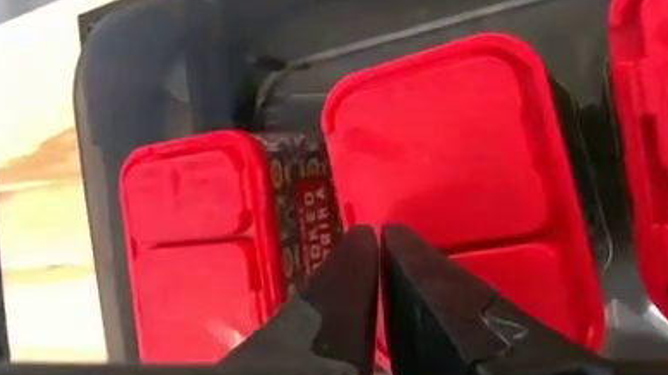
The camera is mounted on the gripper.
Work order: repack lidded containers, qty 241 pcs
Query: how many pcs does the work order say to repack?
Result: The work order says 241 pcs.
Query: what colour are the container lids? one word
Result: Red
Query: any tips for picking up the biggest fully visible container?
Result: Grip it gently by its opposite sides and keep it level so the lid stays on.
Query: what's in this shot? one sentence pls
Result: A dark gripper is reaching into a dark bin holding several packages of different sizes, seen from above.
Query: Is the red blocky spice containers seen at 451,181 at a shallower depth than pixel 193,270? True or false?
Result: true
